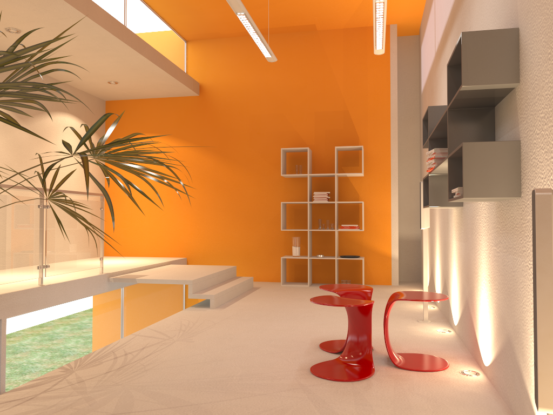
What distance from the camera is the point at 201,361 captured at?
3234 millimetres

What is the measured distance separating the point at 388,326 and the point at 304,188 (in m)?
4.25

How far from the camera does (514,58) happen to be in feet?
7.29

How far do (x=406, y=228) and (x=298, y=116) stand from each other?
241cm

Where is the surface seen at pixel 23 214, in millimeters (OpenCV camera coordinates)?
(-2204, 64, 4172)

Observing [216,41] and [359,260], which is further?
[216,41]

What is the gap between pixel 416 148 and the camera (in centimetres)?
746

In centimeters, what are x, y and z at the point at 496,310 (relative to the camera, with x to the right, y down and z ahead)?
(123, 58, 268)

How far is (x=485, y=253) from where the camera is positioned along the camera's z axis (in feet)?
9.65

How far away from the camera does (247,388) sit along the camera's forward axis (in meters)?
2.71

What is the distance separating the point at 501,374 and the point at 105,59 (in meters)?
5.50

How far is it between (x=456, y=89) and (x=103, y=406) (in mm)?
2559

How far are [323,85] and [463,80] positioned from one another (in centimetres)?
518

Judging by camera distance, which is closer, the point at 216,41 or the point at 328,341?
the point at 328,341

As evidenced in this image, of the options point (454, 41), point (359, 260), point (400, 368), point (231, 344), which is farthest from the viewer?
point (359, 260)

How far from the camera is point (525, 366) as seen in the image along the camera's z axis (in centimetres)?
215

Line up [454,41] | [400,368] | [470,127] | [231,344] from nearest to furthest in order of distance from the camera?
1. [470,127]
2. [400,368]
3. [231,344]
4. [454,41]

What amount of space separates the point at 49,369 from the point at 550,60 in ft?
15.3

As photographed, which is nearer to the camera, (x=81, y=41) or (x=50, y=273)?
(x=50, y=273)

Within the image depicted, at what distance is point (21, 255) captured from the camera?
4145 mm

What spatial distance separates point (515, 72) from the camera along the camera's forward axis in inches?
87.4

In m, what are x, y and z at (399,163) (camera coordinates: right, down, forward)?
(1.93, -0.69, 7.51)

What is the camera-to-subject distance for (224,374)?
117 inches
